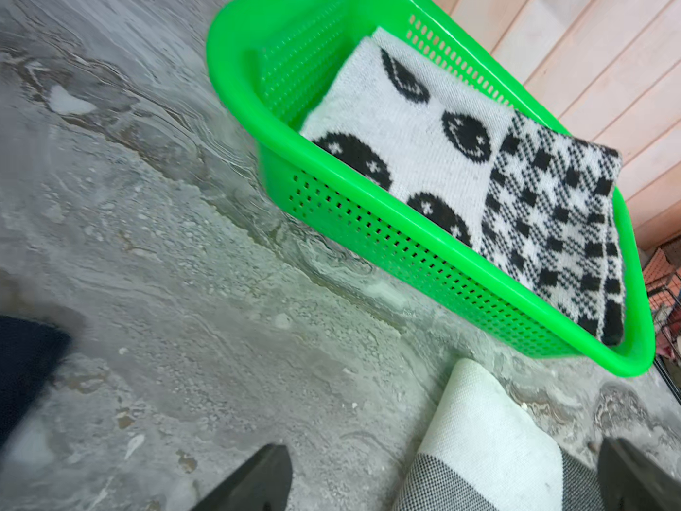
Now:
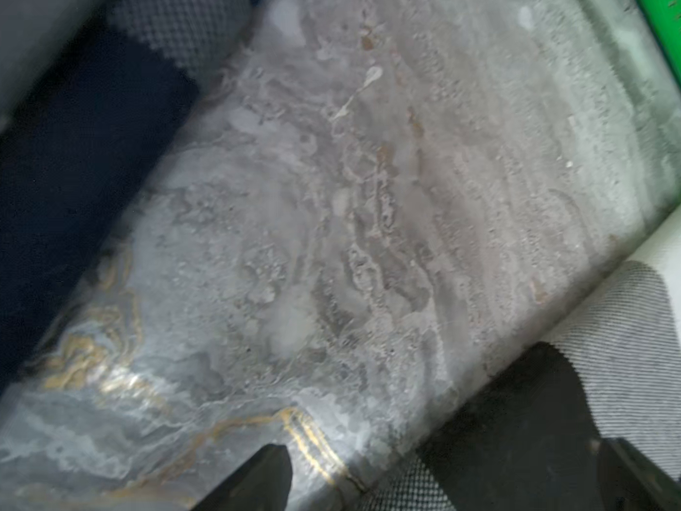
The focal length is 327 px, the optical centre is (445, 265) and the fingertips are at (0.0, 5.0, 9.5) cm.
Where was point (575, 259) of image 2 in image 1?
[385, 482]
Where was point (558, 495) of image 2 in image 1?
out of view
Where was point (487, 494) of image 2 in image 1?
out of view
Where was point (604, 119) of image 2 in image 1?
[376, 353]
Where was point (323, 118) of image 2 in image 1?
out of view
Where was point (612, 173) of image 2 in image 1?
[397, 388]
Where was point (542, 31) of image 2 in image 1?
[300, 323]
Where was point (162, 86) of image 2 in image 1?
out of view
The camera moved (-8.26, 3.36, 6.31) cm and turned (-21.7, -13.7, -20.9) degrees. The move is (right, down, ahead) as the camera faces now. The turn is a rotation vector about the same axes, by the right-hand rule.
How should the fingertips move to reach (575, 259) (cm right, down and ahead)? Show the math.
Match in image 1: (385, 482)
Lens distortion: small
Without the rotation = (385, 482) rotated by (21.7, 13.7, 20.9) degrees = (425, 316)
Parallax in x = 425 - 575 = -150 px
Pixels from centre = 425 - 445 = -20 px
Depth = (focal length * move right - pixels from centre * move ahead) / parallax = (327 * (-8.26) - (-20) * 6.31) / (-150) = (-2701.02 - (-126.2)) / (-150) = -2574.82 / (-150) = 17.2 cm
Right of the camera = (x - centre x) * depth / focal length = (575 - 445) * 17.2 / 327 = 6.8 cm
Down from the camera = (y - centre y) * depth / focal length = (259 - 265) * 17.2 / 327 = -0.3 cm
From the fingertips = (right, down, depth) - fingertips = (6.8, -0.3, 17.2) - (0.0, 5.0, 9.5) = (6.8, -5.3, 7.7) cm
Would closing now pinch that exact spot? no
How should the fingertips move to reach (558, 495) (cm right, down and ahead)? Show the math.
Match in image 1: out of view, so can't triangulate
Depth: about 14.6 cm
Right of the camera: about 5.1 cm
Down from the camera: about 9.6 cm
From the fingertips = (right, down, depth) - fingertips = (5.1, 9.6, 14.6) - (0.0, 5.0, 9.5) = (5.1, 4.6, 5.1) cm
Would closing now pinch that exact spot? no
